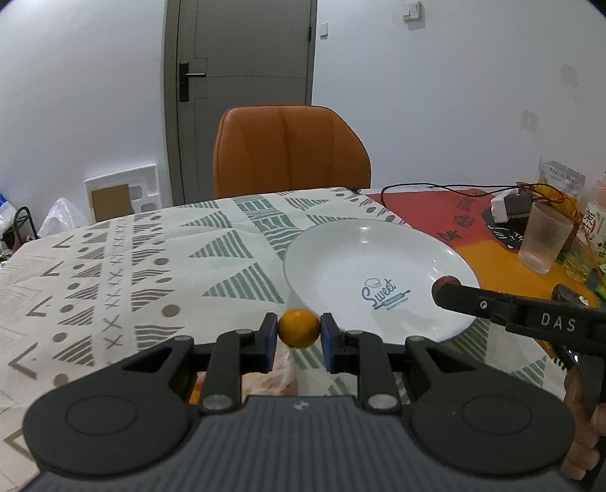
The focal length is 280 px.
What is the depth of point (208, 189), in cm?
163.9
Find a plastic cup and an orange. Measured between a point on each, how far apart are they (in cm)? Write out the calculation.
Plastic cup: pixel (533, 257), depth ≈ 35.4 cm
Orange: pixel (297, 325), depth ≈ 13.5 cm
Offset across the image ≈ 39.4 cm
Depth offset = 35.4 - 13.5 = 21.9 cm
Distance = sqrt(offset across the image^2 + depth offset^2) = sqrt(39.4^2 + 21.9^2) = 45.1 cm
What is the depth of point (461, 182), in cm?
82.8
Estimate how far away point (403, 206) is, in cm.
53.6
